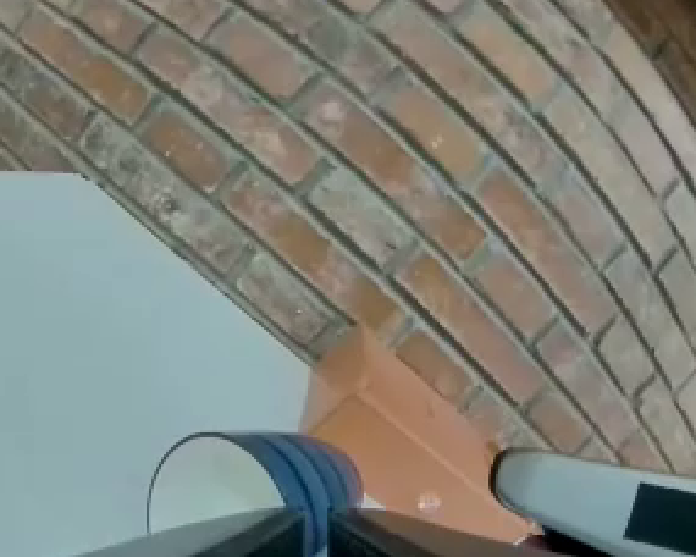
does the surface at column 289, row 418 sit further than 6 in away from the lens Yes.
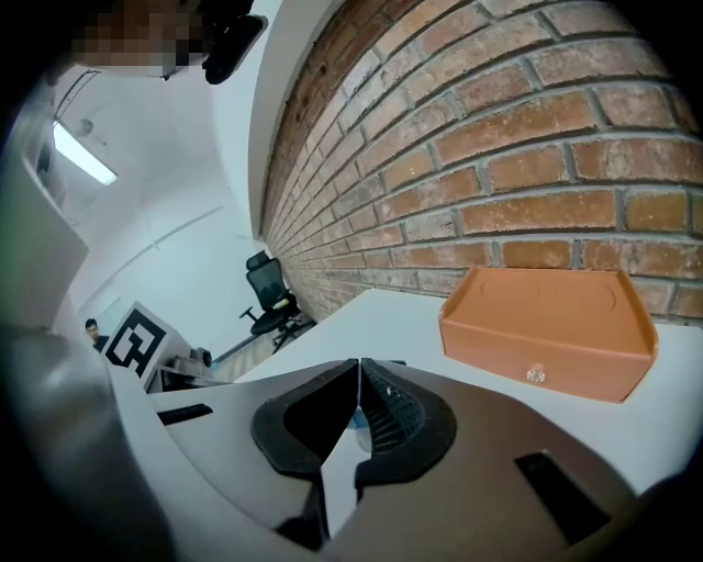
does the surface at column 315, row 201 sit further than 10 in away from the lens Yes.
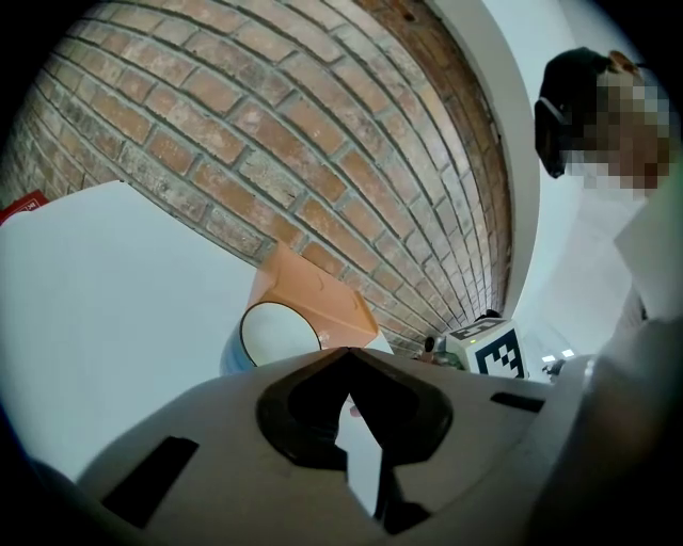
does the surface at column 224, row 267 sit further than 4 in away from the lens Yes.
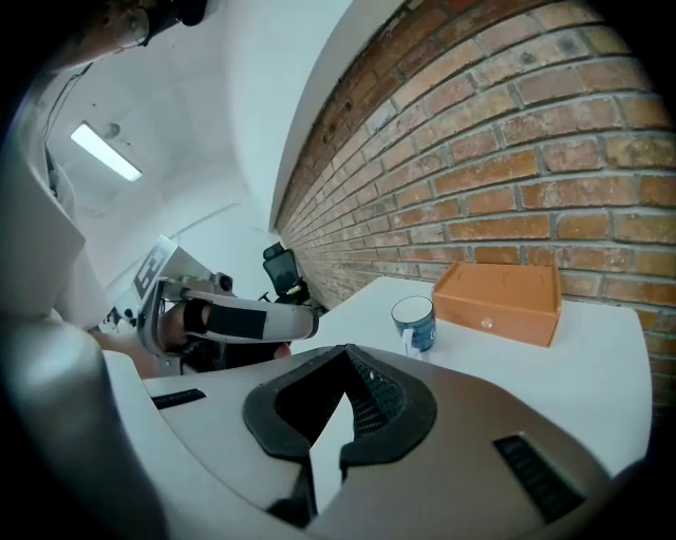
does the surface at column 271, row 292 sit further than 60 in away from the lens Yes.
